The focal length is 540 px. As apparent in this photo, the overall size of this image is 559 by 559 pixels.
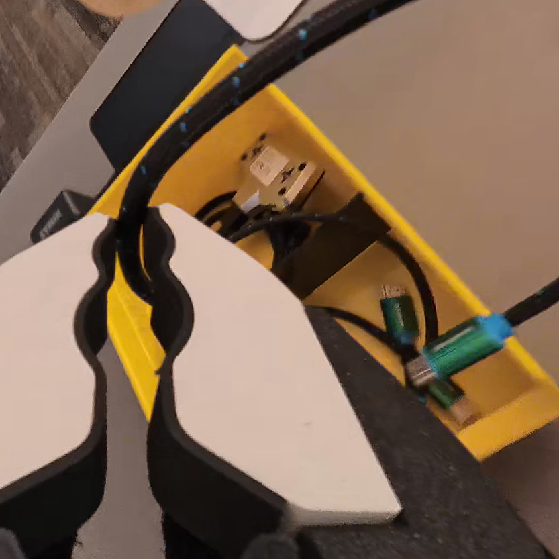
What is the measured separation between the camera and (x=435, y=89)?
42.6 cm

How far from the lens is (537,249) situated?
38.5 cm

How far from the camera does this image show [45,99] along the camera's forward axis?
1.838 m

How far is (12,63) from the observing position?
1.991m

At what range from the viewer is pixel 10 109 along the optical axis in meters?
1.949

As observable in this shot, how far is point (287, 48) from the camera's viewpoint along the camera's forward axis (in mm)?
101
